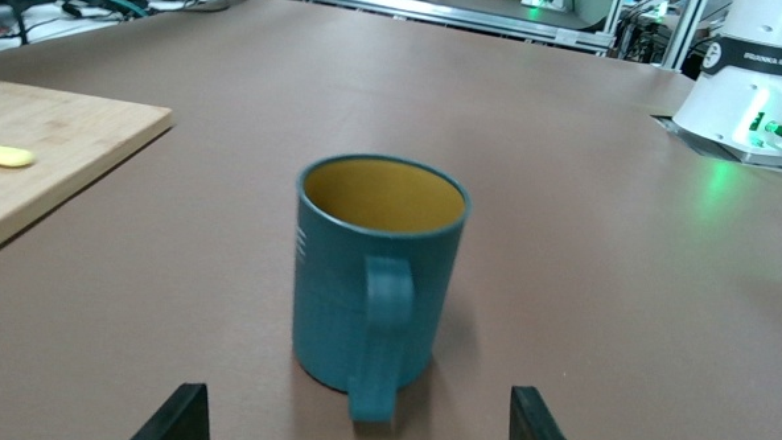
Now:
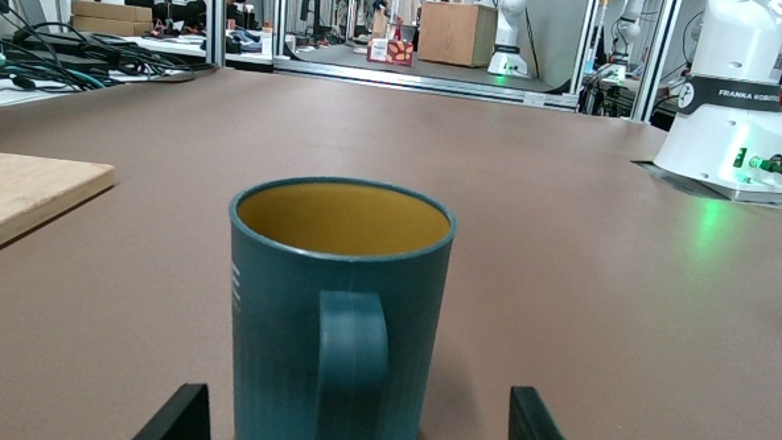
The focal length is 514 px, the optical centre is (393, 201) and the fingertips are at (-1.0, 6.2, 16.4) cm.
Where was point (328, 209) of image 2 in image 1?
[369, 181]
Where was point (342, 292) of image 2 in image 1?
[382, 258]
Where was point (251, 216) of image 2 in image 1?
[311, 188]
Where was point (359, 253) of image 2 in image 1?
[395, 228]
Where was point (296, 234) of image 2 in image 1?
[345, 205]
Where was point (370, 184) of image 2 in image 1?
[403, 161]
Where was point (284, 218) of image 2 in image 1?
[335, 189]
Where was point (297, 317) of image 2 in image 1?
[348, 272]
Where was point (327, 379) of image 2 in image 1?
[371, 319]
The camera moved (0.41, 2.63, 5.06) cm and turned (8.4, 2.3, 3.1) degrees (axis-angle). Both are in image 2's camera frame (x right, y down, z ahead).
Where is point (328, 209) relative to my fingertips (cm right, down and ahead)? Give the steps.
Match in image 1: (369, 181)
Lens distortion: small
Without the rotation = (369, 181) rotated by (-8.4, -2.3, -3.1) degrees = (349, 259)
Shift in y = 259 - 209 = 50 px
Pixels from centre = 259 - 201 = 58 px
Depth = (focal length * move down - pixels from centre * move ahead) / shift = (514 * 2.63 - 58 * 5.06) / 50 = (1351.82 - 293.48) / 50 = 1058.34 / 50 = 21.2 cm
Right of the camera = (x - centre x) * depth / focal length = (328 - 393) * 21.2 / 514 = -2.7 cm
Down from the camera = (y - centre y) * depth / focal length = (209 - 201) * 21.2 / 514 = 0.3 cm
From the fingertips = (right, down, depth) - fingertips = (-2.7, 0.3, 21.2) - (-1.0, 6.2, 16.4) = (-1.7, -5.9, 4.8) cm
Would the fingertips close on that exact spot? no
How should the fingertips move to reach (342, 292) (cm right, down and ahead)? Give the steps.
Match in image 1: (382, 258)
Lens distortion: small
Without the rotation = (382, 258) rotated by (-8.4, -2.3, -3.1) degrees = (366, 337)
Shift in y = 337 - 292 = 45 px
Pixels from centre = 337 - 201 = 136 px
Depth = (focal length * move down - pixels from centre * move ahead) / shift = (514 * 2.63 - 136 * 5.06) / 45 = (1351.82 - 688.16) / 45 = 663.66 / 45 = 14.7 cm
Right of the camera = (x - centre x) * depth / focal length = (342 - 393) * 14.7 / 514 = -1.5 cm
Down from the camera = (y - centre y) * depth / focal length = (292 - 201) * 14.7 / 514 = 2.6 cm
From the fingertips = (right, down, depth) - fingertips = (-1.5, 2.6, 14.7) - (-1.0, 6.2, 16.4) = (-0.5, -3.6, -1.7) cm
Would the fingertips close on that exact spot? no
